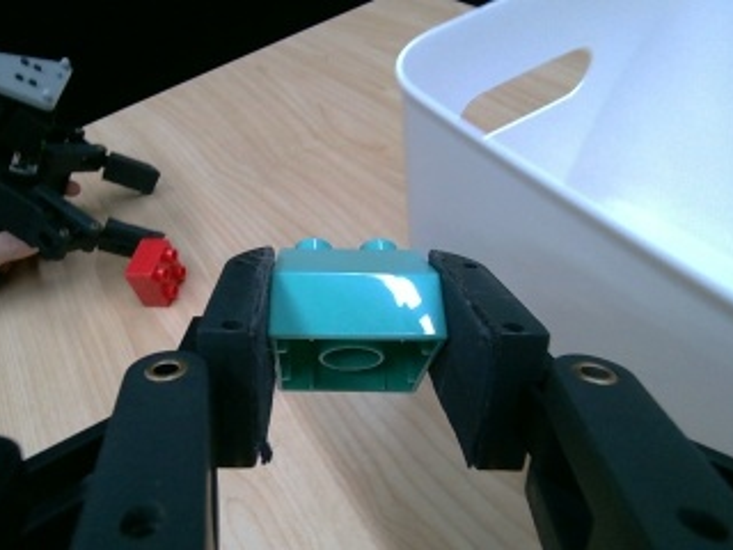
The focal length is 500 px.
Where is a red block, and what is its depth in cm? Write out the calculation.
Location: (154, 269)
Opposite edges: (155, 239), (155, 305)
Apparent size = 305 - 239 = 66 px
Real size: about 4.2 cm
Depth = focal length * real size / apparent size = 500 * 4.2 / 66 = 31.8 cm
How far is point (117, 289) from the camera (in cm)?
34.0
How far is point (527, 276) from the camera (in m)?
0.152
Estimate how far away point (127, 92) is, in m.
0.796
